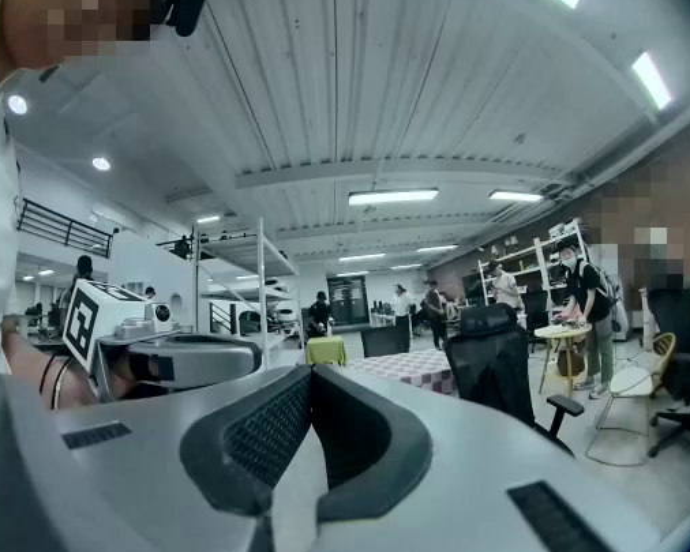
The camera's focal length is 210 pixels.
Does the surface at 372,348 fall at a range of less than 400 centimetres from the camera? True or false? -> True
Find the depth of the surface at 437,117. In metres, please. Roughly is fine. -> 1.72 metres
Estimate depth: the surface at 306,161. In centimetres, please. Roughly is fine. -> 217 centimetres
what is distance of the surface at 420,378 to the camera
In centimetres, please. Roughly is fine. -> 128 centimetres
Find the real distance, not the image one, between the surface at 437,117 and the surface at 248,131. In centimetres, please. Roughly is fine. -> 187 centimetres
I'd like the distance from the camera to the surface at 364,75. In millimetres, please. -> 1224 millimetres
